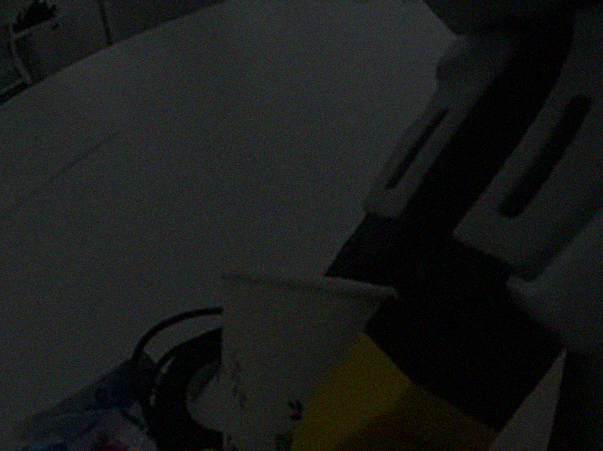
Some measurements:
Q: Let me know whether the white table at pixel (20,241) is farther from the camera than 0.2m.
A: yep
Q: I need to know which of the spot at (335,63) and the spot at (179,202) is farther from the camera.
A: the spot at (335,63)
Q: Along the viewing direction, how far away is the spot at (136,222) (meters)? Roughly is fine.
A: roughly 0.40m
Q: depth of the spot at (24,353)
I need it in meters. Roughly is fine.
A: roughly 0.29m
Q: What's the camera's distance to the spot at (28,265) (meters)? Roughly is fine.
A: roughly 0.37m
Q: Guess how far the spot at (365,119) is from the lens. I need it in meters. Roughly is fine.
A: roughly 0.51m
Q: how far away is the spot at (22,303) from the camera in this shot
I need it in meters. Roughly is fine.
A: roughly 0.33m
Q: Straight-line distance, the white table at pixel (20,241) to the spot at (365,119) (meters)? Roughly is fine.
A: roughly 0.41m
